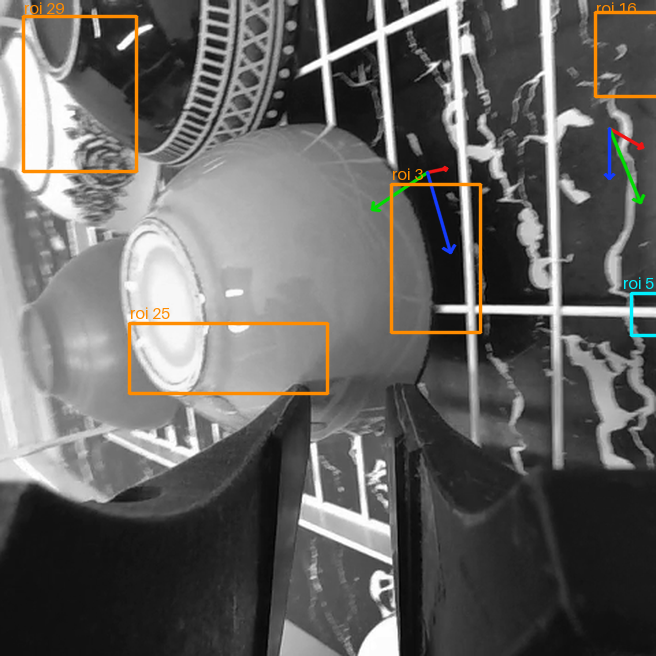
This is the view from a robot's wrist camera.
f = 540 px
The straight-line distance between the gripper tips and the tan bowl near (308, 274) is 1.4in.
